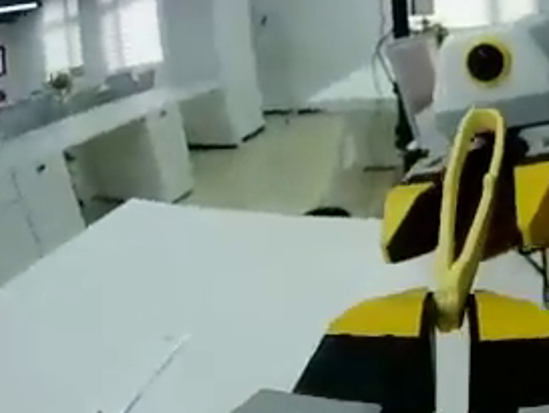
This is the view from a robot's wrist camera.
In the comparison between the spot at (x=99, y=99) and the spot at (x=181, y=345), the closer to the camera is the spot at (x=181, y=345).
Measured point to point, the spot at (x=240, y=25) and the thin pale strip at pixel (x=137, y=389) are 4.4 meters apart.
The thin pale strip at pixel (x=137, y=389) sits 0.6 meters from the camera.
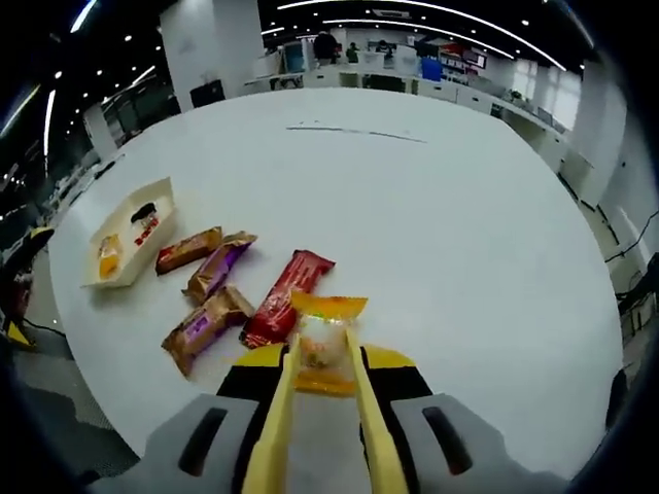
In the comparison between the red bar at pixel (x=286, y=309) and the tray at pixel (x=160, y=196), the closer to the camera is the red bar.
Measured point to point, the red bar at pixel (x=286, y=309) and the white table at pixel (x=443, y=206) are 0.2 meters apart.
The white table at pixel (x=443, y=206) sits 0.2 meters from the camera.
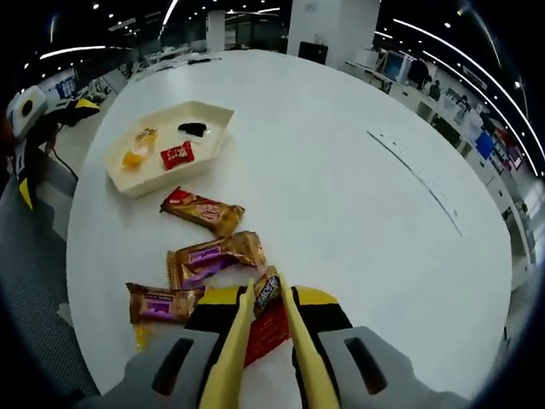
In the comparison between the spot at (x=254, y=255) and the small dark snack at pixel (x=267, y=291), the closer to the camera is the small dark snack at pixel (x=267, y=291).
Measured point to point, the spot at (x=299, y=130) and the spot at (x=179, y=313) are 0.3 meters apart.
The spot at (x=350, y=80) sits 0.6 meters from the camera.
